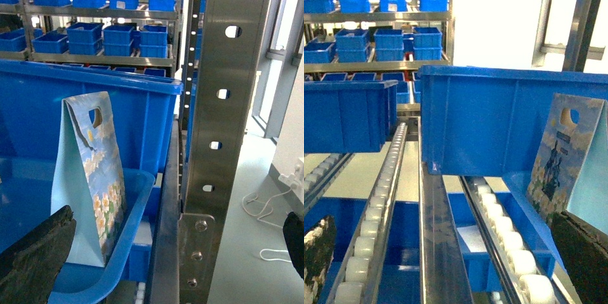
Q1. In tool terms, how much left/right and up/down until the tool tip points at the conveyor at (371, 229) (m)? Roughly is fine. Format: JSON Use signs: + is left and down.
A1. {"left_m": 0.08, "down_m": 0.18}

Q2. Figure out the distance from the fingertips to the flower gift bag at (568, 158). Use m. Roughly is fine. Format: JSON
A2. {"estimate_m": 0.24}

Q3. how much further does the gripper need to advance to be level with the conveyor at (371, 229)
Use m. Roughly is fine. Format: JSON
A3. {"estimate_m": 0.17}

